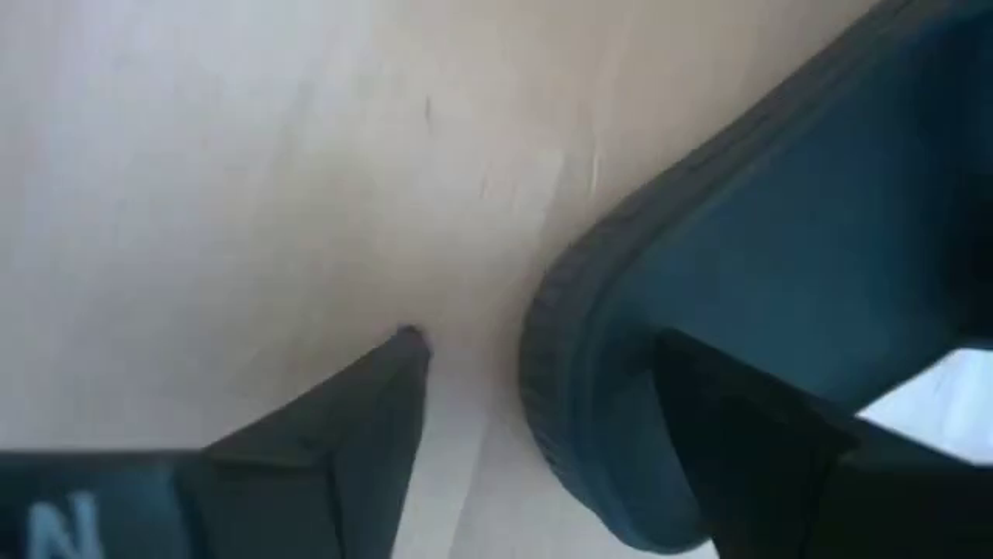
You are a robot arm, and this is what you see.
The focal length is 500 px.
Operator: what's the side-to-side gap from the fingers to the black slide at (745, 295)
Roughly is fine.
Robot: 5 centimetres to the right
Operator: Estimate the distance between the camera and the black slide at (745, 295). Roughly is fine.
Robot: 13 centimetres
